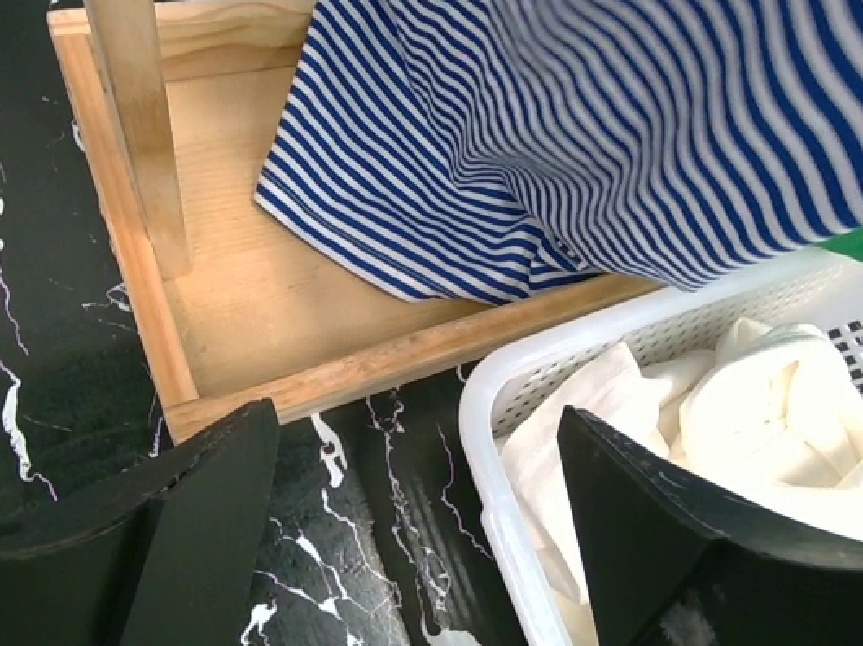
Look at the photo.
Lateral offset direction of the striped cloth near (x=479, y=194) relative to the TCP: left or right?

right

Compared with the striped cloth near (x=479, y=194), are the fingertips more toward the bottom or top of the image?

bottom

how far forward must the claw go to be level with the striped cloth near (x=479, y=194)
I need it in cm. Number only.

22.7

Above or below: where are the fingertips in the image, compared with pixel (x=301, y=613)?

above

